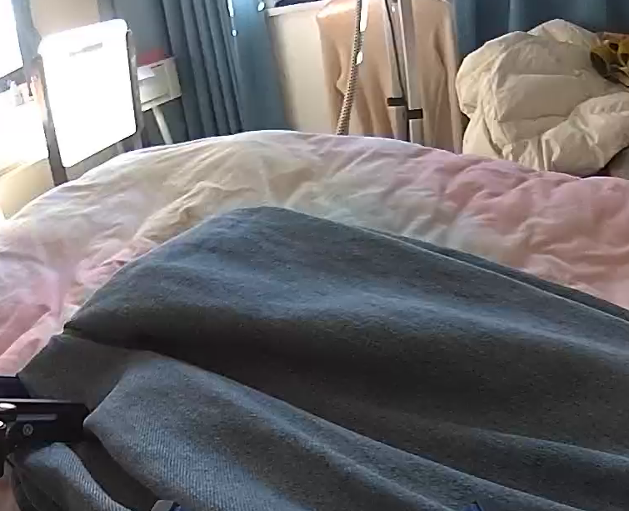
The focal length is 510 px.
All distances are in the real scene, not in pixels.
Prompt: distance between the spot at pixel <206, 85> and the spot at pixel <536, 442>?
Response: Best guess: 177.5cm.

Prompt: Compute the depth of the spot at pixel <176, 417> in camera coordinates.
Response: 17.6cm, roughly.

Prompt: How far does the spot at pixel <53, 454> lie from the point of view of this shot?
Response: 17.3cm from the camera.

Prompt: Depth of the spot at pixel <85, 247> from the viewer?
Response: The camera is 48.7cm from the spot at pixel <85, 247>.

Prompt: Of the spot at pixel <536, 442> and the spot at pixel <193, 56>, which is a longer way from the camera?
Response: The spot at pixel <193, 56> lies farther out.

